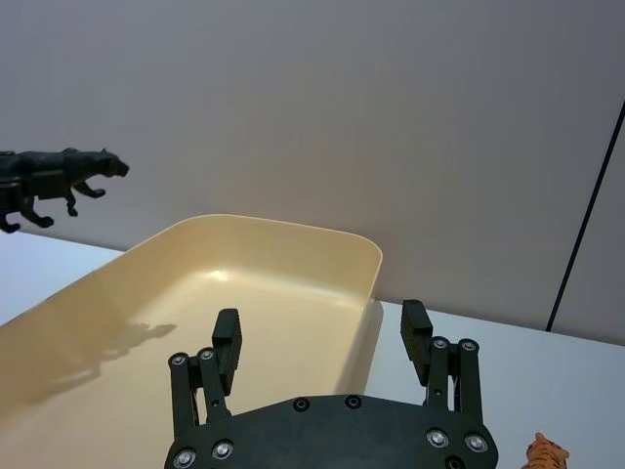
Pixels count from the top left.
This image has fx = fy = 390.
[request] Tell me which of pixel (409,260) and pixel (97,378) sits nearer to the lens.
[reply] I'd say pixel (97,378).
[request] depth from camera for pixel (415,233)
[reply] Roughly 424 mm from the viewpoint.
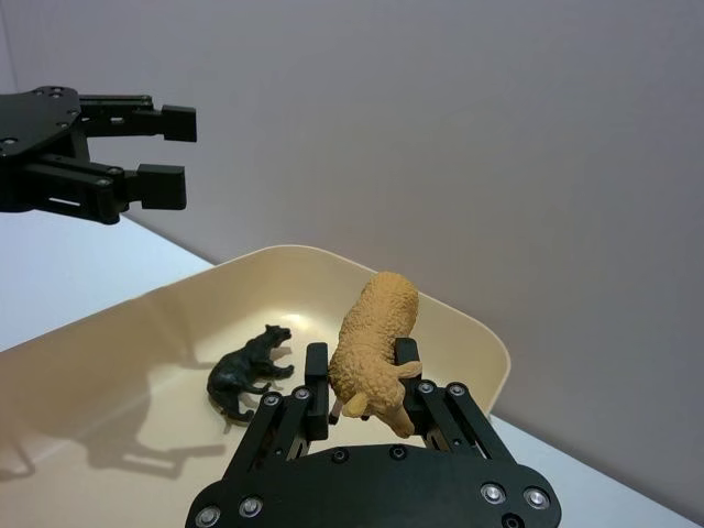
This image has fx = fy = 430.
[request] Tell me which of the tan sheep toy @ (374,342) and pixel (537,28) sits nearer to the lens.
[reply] I'd say the tan sheep toy @ (374,342).
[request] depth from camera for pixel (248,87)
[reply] Roughly 407 mm from the viewpoint.
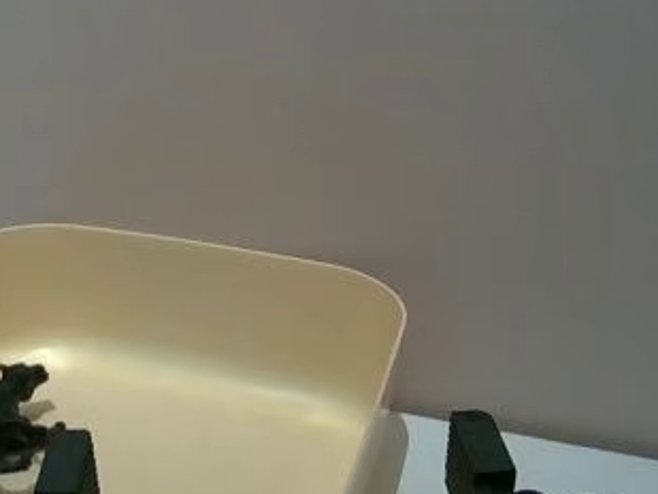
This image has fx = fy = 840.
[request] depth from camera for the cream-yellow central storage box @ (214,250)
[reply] Roughly 442 mm from the viewpoint.
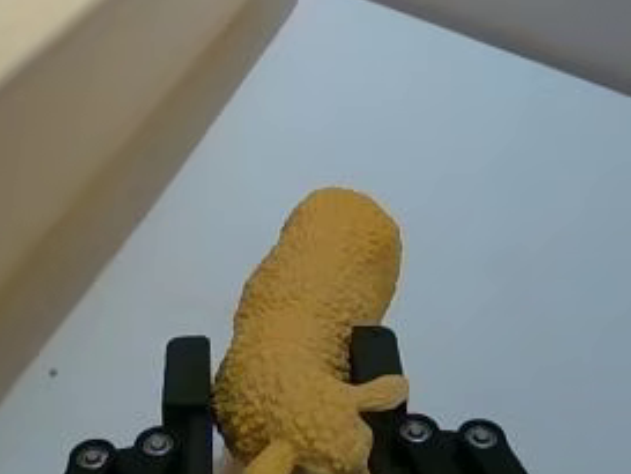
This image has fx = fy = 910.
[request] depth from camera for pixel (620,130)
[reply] Roughly 354 mm from the viewpoint.
